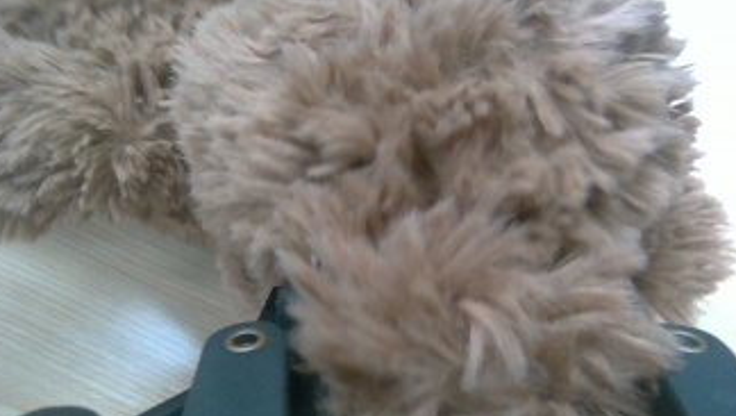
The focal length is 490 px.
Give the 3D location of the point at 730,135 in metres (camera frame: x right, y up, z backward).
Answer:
(0.162, 0.033, -0.213)

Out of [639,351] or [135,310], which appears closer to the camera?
[639,351]

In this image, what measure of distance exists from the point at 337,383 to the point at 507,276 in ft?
0.10

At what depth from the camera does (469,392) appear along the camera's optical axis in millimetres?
65

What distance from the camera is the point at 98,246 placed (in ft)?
0.66

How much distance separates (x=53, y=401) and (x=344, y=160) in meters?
0.15

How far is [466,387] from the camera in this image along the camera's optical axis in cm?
6.4

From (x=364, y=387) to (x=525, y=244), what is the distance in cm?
3.1

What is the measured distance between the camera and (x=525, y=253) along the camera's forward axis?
0.07 metres

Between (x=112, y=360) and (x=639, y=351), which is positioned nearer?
(x=639, y=351)

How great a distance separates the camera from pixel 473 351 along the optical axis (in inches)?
2.53

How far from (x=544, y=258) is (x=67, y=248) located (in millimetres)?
197

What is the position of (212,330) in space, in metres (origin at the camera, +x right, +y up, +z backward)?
(-0.053, -0.043, -0.171)

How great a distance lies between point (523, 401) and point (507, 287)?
15 millimetres

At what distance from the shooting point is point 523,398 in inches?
2.52

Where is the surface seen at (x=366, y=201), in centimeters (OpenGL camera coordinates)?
(0.0, 0.1, -7.3)

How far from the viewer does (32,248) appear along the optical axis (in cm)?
20.3

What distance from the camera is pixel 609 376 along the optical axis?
6.4 centimetres

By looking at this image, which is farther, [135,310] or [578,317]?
[135,310]

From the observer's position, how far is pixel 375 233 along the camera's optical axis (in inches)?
2.87

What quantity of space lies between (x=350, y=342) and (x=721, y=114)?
0.771 ft
